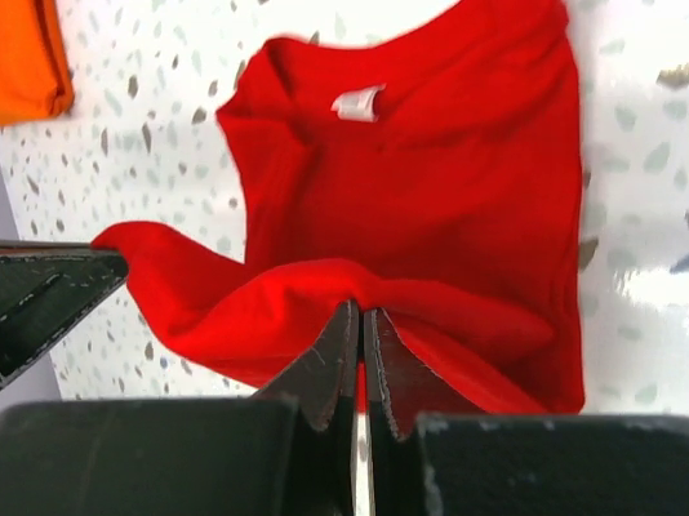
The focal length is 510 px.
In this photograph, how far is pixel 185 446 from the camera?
0.032 m

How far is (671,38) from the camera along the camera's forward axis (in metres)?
0.206

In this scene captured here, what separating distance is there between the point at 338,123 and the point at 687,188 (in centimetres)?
19.1

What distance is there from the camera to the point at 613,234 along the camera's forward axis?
240 millimetres

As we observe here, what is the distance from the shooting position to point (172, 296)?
0.725 feet

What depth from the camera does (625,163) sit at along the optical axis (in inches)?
9.01

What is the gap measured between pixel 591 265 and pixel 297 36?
0.739 ft

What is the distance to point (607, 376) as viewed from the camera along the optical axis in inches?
10.23

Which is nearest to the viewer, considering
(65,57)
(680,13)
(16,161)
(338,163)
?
(680,13)

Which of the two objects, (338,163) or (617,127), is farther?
(338,163)

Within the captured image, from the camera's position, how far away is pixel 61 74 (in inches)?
19.76

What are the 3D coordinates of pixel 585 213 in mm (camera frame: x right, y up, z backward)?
(119, 22, -246)

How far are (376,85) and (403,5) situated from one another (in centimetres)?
4.5

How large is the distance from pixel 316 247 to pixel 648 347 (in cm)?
20.5

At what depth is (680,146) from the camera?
0.701 ft

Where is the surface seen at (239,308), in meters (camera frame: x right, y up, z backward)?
(-0.038, -0.019, -0.187)

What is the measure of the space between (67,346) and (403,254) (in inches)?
22.62

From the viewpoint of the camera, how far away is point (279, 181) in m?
0.347

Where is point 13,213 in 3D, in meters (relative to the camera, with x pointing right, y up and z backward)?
(-0.440, 0.059, -0.687)

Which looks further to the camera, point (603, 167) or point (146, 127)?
point (146, 127)

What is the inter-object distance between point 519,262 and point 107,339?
20.43 inches

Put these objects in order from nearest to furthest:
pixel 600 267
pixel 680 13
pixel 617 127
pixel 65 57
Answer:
pixel 680 13, pixel 617 127, pixel 600 267, pixel 65 57

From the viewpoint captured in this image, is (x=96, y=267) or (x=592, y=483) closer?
(x=592, y=483)
